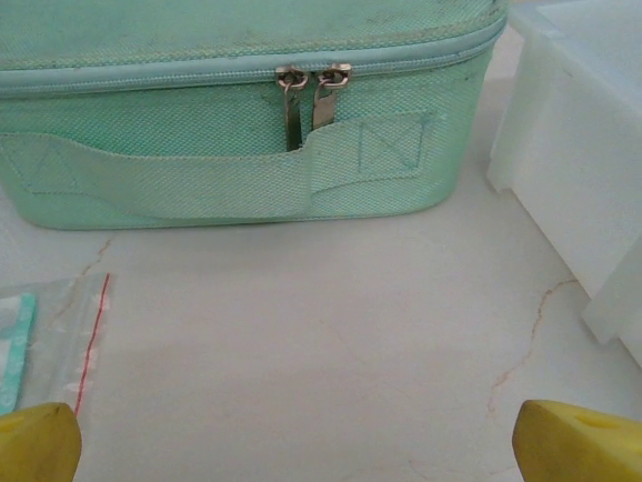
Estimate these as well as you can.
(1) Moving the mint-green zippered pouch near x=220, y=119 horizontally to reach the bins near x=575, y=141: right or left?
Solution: right
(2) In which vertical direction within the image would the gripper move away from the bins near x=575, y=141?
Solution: down
